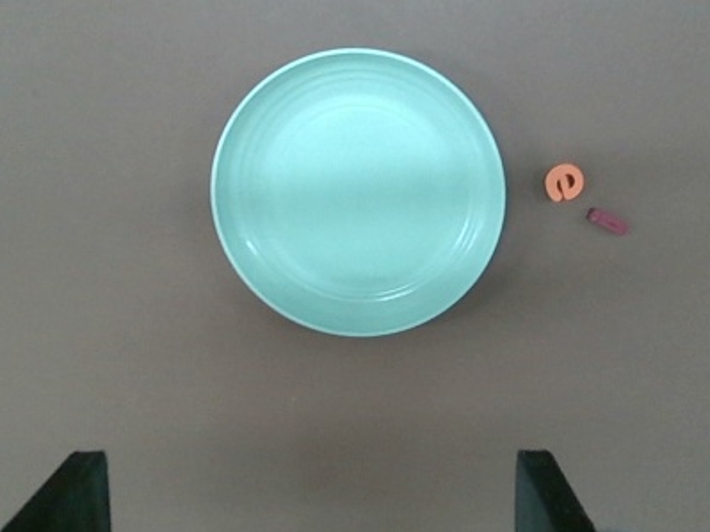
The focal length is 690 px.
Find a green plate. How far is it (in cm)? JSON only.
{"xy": [358, 187], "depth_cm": 48.2}
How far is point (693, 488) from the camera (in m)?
0.516
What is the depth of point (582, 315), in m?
0.493
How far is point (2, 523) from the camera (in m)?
0.572
